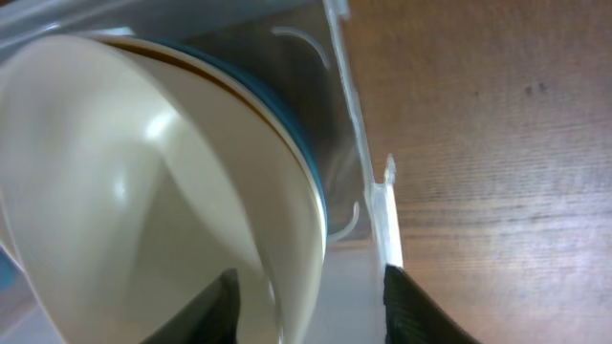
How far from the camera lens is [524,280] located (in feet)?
0.696

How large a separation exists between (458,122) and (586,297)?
154mm

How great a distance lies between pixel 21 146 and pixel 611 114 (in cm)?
30.4

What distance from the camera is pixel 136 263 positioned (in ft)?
0.642

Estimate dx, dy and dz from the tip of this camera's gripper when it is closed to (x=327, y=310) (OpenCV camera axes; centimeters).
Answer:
(2.1, 8.3, 16.7)

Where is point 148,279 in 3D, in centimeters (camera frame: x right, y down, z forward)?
(-9.8, 6.9, 19.5)

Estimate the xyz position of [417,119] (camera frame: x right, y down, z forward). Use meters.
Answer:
(0.068, -0.030, 0.184)

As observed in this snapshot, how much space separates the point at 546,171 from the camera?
18.1 cm

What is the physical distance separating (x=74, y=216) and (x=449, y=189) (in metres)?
0.230

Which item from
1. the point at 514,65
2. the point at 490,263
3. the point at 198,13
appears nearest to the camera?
the point at 514,65

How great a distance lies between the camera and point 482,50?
0.164 meters

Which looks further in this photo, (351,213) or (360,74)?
(351,213)

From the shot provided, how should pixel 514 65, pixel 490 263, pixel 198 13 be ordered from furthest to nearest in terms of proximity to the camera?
1. pixel 490 263
2. pixel 198 13
3. pixel 514 65

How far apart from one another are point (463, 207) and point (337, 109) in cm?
10.4

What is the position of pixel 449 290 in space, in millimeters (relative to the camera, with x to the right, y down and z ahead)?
(108, 88, 228)

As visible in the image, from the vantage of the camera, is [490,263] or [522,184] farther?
[490,263]

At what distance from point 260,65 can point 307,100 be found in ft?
0.118

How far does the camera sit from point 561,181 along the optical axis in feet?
0.595

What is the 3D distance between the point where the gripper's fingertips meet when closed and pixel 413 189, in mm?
131

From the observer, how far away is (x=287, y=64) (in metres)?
0.187

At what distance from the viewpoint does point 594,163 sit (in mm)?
174

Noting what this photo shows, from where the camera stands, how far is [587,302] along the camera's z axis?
20.9 cm

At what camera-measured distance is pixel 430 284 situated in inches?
9.01

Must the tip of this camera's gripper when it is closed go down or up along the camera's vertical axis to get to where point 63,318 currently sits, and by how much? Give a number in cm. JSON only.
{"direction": "down", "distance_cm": 4.7}

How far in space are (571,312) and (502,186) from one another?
113 mm

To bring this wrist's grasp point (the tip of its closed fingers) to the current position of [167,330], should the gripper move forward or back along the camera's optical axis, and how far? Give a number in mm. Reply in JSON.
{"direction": "back", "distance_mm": 35}
